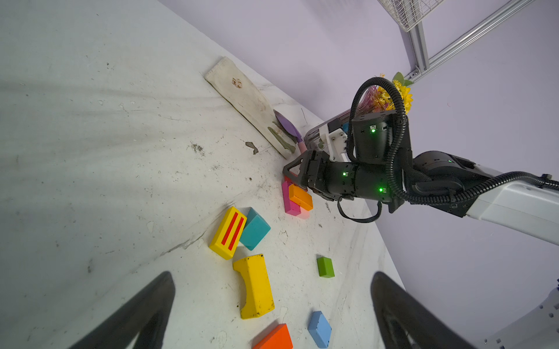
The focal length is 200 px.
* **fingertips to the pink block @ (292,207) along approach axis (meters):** 0.242
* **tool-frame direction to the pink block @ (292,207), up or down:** down
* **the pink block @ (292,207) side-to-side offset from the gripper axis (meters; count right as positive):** +0.037
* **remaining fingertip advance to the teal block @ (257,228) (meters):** 0.152
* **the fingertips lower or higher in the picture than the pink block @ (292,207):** lower
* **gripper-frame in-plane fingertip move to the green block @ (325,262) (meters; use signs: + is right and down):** +0.097, +0.218
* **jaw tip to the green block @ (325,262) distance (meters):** 0.308
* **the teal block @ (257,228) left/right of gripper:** left
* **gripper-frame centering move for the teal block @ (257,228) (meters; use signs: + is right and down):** -0.022, +0.102
